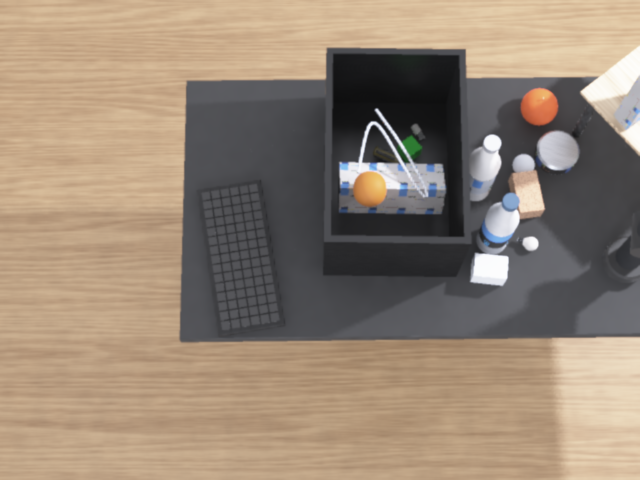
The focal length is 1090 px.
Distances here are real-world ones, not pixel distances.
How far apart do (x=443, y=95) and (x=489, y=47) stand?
98.7 centimetres

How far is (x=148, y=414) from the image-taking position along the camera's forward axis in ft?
9.227

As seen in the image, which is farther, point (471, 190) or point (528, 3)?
point (528, 3)

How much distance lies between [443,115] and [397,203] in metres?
0.276

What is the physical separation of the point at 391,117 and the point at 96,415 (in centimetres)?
115.8

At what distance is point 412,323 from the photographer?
210.9 centimetres

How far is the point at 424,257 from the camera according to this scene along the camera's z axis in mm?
2012

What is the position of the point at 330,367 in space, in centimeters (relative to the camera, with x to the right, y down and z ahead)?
(2.7, 33.2, 285.1)

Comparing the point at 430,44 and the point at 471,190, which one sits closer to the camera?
the point at 471,190

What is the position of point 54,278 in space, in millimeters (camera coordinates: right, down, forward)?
(-708, 103, 2920)

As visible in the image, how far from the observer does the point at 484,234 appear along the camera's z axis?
6.823 ft

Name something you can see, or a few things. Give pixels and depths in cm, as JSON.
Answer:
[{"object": "can", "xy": [556, 152], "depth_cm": 217.9}]

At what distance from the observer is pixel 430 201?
2.059 metres

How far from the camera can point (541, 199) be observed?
7.023ft

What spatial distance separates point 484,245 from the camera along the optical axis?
2120 mm

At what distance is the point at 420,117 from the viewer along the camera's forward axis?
2.235 meters

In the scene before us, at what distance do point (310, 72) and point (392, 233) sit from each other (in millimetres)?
1064
